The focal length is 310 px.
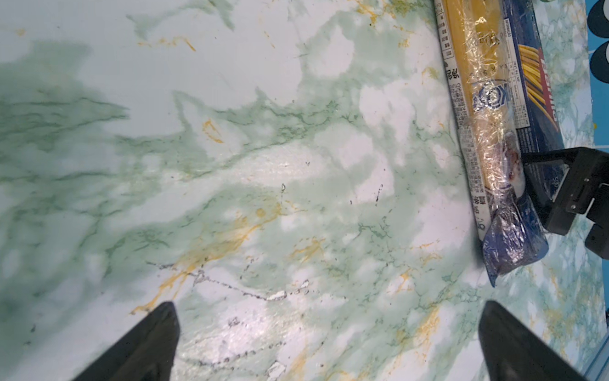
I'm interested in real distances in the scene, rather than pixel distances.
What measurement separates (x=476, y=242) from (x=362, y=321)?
0.148 m

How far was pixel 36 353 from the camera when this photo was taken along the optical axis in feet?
0.406

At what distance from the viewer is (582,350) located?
0.459m

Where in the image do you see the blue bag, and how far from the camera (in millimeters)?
(483, 84), 237 millimeters

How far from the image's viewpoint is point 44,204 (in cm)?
11.9

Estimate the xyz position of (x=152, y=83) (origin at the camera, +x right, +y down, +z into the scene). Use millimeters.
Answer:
(-64, -43, 132)

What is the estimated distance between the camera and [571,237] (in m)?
0.430

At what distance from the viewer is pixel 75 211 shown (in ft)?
0.408

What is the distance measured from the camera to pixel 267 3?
156 millimetres

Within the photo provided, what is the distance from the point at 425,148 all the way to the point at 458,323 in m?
0.143

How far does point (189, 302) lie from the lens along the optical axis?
0.492 ft

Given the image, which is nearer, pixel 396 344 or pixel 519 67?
pixel 396 344

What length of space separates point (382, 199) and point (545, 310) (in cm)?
31.7

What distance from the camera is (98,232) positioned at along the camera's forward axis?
0.129 m

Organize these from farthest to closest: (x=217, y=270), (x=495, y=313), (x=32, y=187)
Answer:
(x=217, y=270) → (x=32, y=187) → (x=495, y=313)

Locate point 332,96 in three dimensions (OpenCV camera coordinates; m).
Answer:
(0.018, -0.055, 0.184)

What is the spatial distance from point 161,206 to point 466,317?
0.264 metres

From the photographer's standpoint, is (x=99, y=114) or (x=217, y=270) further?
(x=217, y=270)
